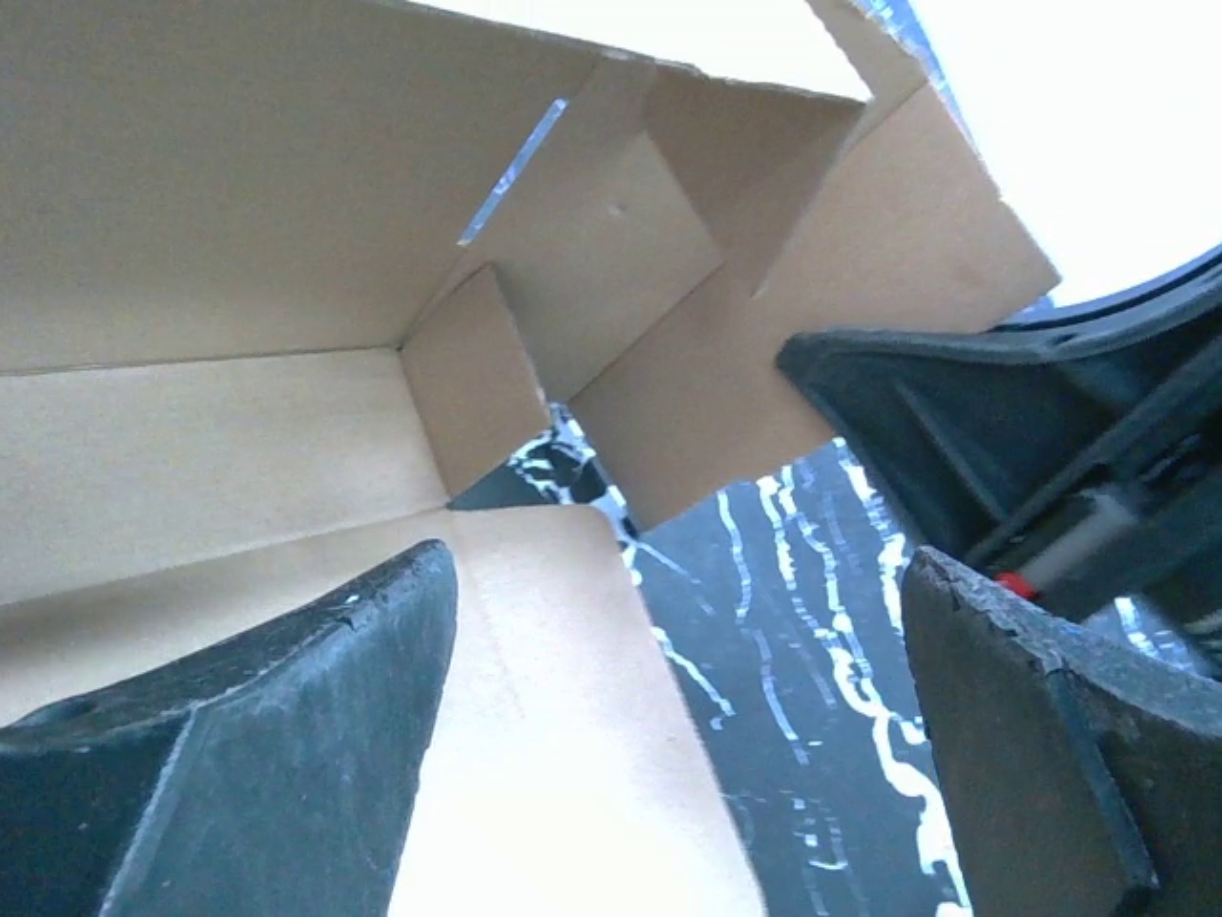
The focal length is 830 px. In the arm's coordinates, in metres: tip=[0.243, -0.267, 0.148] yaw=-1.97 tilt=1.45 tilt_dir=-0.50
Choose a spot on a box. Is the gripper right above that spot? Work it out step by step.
Box: at (233, 344)
Spot straight below the gripper: (396, 711)
Gap right in the picture ~ -0.070 m
Gap up in the picture ~ 0.092 m
Picture right, in the arm's axes = (cos(yaw), sin(yaw)) = (cos(-1.97), sin(-1.97)) = (-0.389, -0.921)
Picture up, in the arm's axes = (-sin(yaw), cos(yaw)) = (0.921, -0.389)
Move = gap right * picture right + gap up * picture up = -0.070 * (-0.389, -0.921) + 0.092 * (0.921, -0.389) = (0.112, 0.029) m
Target = tip + move = (0.243, -0.267) + (0.112, 0.029) = (0.355, -0.238) m
Length of the move = sqrt(0.112**2 + 0.029**2) = 0.116 m
Lined up (within 0.02 m)? 0.116 >= 0.02, so no
